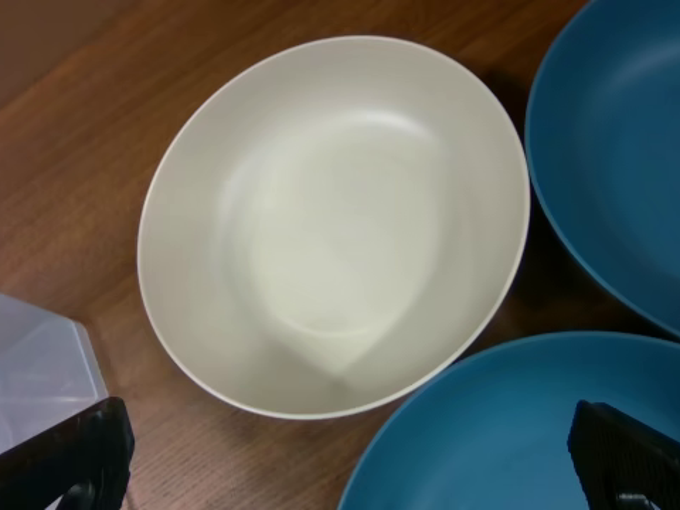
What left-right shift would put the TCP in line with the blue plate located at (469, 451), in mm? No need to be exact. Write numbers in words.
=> right forty-eight millimetres
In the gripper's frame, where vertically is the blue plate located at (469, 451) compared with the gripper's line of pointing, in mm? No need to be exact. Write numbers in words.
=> down ninety-five millimetres
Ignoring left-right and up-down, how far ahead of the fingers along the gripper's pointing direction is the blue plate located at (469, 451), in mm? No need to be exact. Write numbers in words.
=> seventy-nine millimetres
